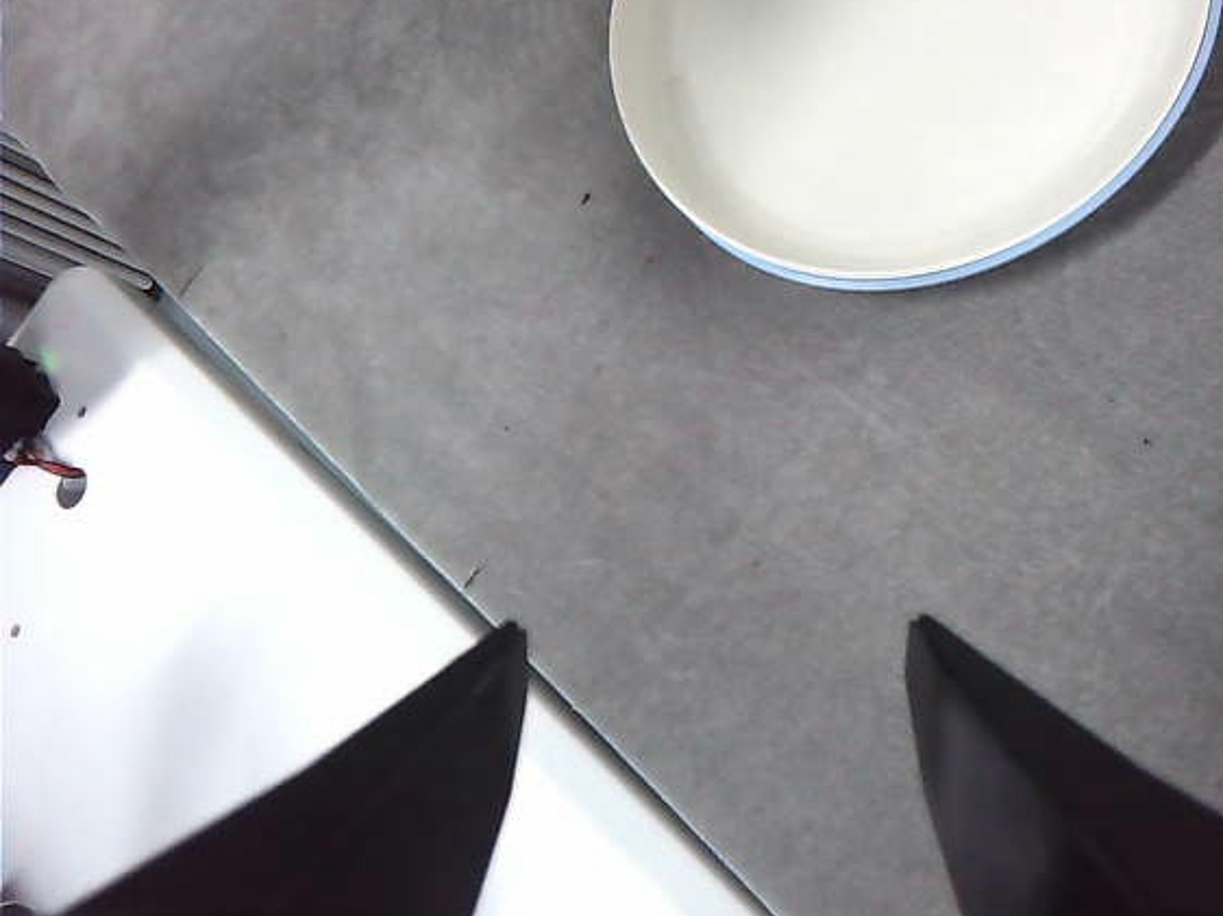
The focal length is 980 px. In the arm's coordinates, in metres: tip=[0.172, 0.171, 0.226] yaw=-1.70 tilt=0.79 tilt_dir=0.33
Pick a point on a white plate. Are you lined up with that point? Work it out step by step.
White plate: at (915, 75)
Going straight down, the gripper lands at: (977, 707)
Error right in the picture: about -0.005 m
Error up in the picture: about 0.218 m
Picture right, in the arm's axes = (cos(yaw), sin(yaw)) = (cos(-1.70), sin(-1.70)) = (-0.129, -0.992)
Picture up, in the arm's axes = (-sin(yaw), cos(yaw)) = (0.992, -0.129)
Move = error right * picture right + error up * picture up = -0.005 * (-0.129, -0.992) + 0.218 * (0.992, -0.129) = (0.217, -0.023) m
Goal = tip + move = (0.172, 0.171) + (0.217, -0.023) = (0.389, 0.148) m
Length of the move = sqrt(0.217^2 + (-0.023)^2) = 0.218 m
Lined up (within 0.02 m)? 0.218 >= 0.02, so no
